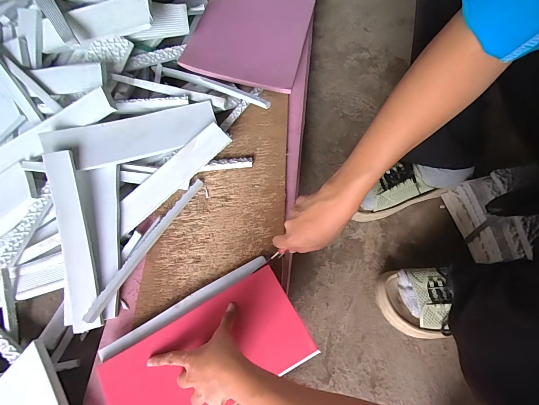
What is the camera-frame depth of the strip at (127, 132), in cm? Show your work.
Edge pixels: (45, 152), (215, 120)
Physical size across the view: about 29.0 cm
Size in the image = sqrt((215 - 45)^2 + (152 - 120)^2) = 173 px
Focal length: about 290 px
Depth = focal length * physical size / size in the image = 290 * 29.0 / 173 = 48.6 cm
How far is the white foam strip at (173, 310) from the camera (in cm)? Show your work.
Edge pixels: (99, 357), (265, 257)
Physical size across the view: about 29.0 cm
Size in the image = sqrt((265 - 99)^2 + (357 - 257)^2) = 194 px
Depth = focal length * physical size / size in the image = 290 * 29.0 / 194 = 43.4 cm
